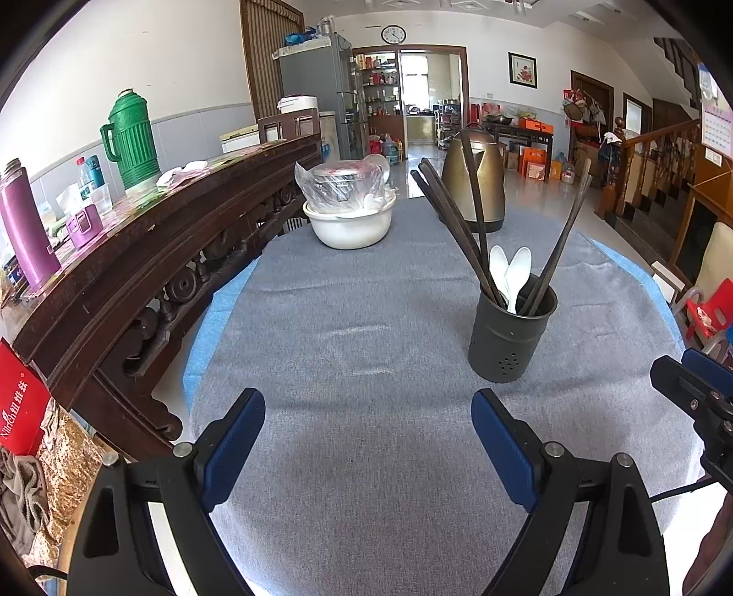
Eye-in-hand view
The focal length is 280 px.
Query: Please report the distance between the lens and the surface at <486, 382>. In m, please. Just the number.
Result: 0.283
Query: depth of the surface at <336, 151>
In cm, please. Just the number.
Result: 223.3
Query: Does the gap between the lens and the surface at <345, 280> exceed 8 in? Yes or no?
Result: yes
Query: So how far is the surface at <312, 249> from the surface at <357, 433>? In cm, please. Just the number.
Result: 39.3
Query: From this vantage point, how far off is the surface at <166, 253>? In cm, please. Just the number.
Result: 33.8
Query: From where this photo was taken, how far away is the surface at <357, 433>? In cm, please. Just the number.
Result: 25.5
